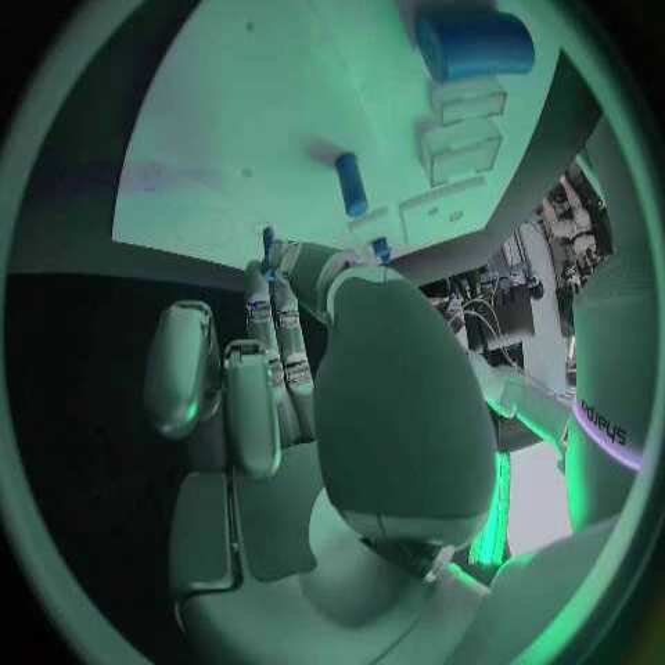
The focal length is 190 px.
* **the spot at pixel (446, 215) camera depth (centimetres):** 21.2
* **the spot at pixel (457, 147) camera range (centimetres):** 9.9
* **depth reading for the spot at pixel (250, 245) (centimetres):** 21.1
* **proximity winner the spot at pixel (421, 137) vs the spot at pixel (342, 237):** spot at pixel (421, 137)
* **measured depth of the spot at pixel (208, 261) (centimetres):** 21.6
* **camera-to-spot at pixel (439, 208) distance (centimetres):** 19.5
